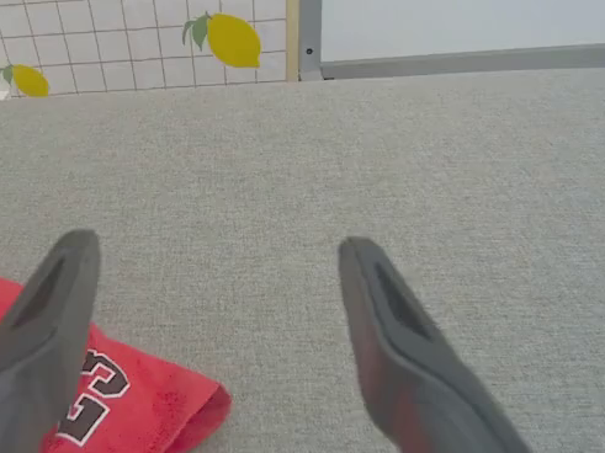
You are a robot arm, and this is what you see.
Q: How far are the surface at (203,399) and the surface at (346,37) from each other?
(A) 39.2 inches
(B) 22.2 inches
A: A
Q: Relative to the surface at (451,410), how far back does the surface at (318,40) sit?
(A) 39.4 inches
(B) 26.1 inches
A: A
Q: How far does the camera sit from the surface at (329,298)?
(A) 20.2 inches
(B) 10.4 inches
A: B
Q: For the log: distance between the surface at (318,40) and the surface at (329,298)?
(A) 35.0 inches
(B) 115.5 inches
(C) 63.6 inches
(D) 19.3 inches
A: A
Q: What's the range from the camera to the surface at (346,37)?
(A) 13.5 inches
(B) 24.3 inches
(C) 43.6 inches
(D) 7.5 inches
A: C
